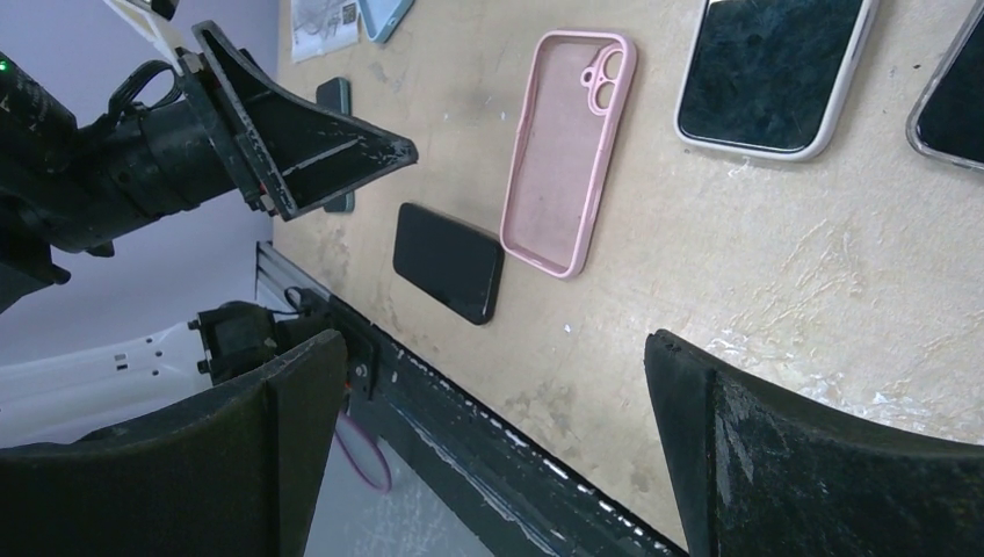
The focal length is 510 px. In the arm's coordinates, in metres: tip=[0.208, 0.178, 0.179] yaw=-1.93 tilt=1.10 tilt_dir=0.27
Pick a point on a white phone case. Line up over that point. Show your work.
White phone case: at (838, 86)
Going straight down, the gripper lands at: (745, 297)
Gap right in the picture ~ 0.042 m
Gap up in the picture ~ 0.094 m
Picture right, in the arm's axes = (cos(yaw), sin(yaw)) = (cos(-1.93), sin(-1.93)) = (-0.352, -0.936)
Picture up, in the arm's axes = (-sin(yaw), cos(yaw)) = (0.936, -0.352)
Move = gap right * picture right + gap up * picture up = 0.042 * (-0.352, -0.936) + 0.094 * (0.936, -0.352) = (0.073, -0.072) m
New position = tip + move = (0.208, 0.178) + (0.073, -0.072) = (0.281, 0.106) m
Distance to move = sqrt(0.073**2 + (-0.072)**2) = 0.103 m
Lined up before the move (within 0.02 m)? 0.103 >= 0.02, so no
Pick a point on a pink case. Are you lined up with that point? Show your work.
Pink case: at (565, 134)
Going straight down, the gripper lands at: (745, 297)
Gap right in the picture ~ -0.119 m
Gap up in the picture ~ 0.100 m
Picture right, in the arm's axes = (cos(yaw), sin(yaw)) = (cos(-1.93), sin(-1.93)) = (-0.352, -0.936)
Picture up, in the arm's axes = (-sin(yaw), cos(yaw)) = (0.936, -0.352)
Move = gap right * picture right + gap up * picture up = -0.119 * (-0.352, -0.936) + 0.100 * (0.936, -0.352) = (0.135, 0.076) m
New position = tip + move = (0.208, 0.178) + (0.135, 0.076) = (0.343, 0.254) m
Distance to move = sqrt(0.135**2 + 0.076**2) = 0.155 m
Lined up (within 0.02 m)? 0.155 >= 0.02, so no
